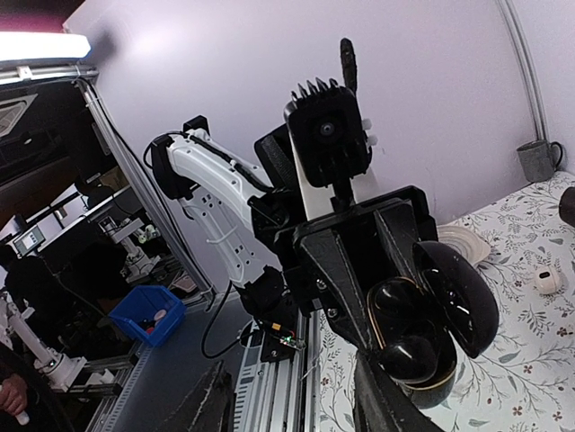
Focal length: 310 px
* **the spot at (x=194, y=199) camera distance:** 477mm
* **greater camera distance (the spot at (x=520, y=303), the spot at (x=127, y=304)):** The spot at (x=127, y=304)
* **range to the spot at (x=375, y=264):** 182mm
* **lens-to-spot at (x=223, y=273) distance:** 839mm
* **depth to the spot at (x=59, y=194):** 3484mm
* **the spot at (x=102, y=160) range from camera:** 813mm
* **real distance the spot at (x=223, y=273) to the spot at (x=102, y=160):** 508mm
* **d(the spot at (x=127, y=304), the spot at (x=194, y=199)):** 629mm
